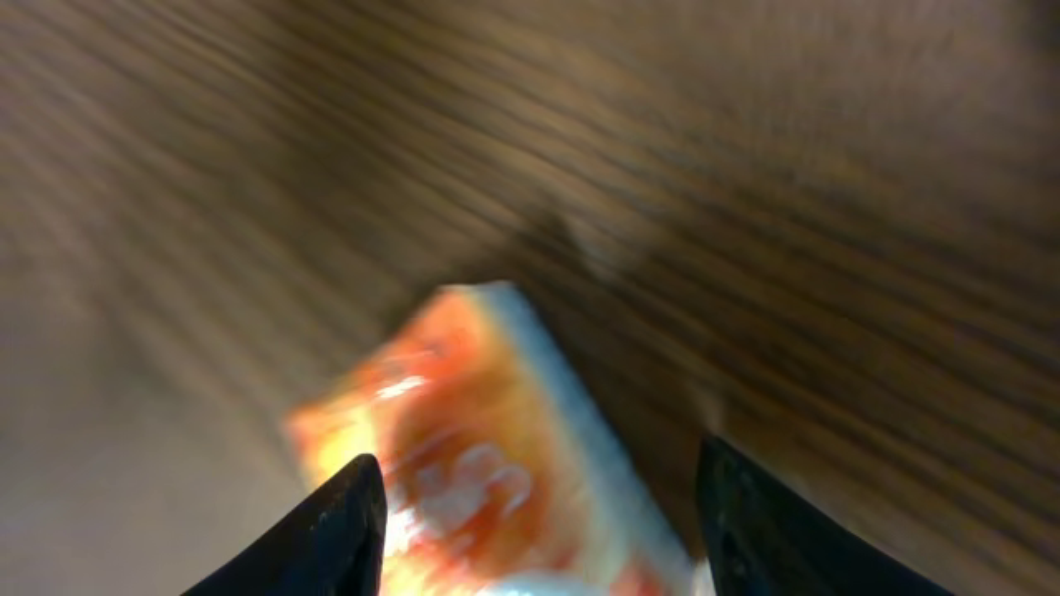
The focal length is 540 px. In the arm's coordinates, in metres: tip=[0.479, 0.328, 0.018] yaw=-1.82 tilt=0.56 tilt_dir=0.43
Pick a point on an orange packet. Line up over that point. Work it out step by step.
Orange packet: at (466, 416)
Spot straight below the gripper: (524, 493)
Gap right in the picture: about -0.010 m
Gap up in the picture: about 0.014 m
Picture right, in the arm's axes = (cos(yaw), sin(yaw)) = (cos(-1.82), sin(-1.82)) = (-0.247, -0.969)
Picture up, in the arm's axes = (-sin(yaw), cos(yaw)) = (0.969, -0.247)
Move = gap right * picture right + gap up * picture up = -0.010 * (-0.247, -0.969) + 0.014 * (0.969, -0.247) = (0.016, 0.006) m
Target = tip + move = (0.479, 0.328) + (0.016, 0.006) = (0.495, 0.334) m
Distance to move = sqrt(0.016^2 + 0.006^2) = 0.017 m
Lined up to begin with (within 0.02 m)? 0.017 < 0.02, so yes
